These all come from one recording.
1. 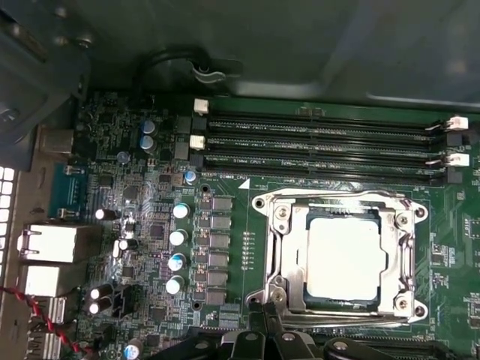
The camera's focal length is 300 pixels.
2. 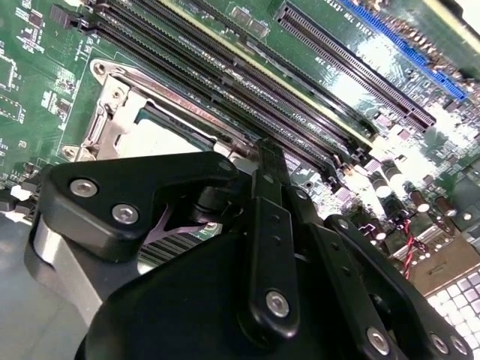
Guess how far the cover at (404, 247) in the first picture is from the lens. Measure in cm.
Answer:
16.5
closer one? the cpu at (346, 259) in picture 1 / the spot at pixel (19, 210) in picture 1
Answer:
spot at pixel (19, 210) in picture 1
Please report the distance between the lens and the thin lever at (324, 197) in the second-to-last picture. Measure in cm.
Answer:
17.1
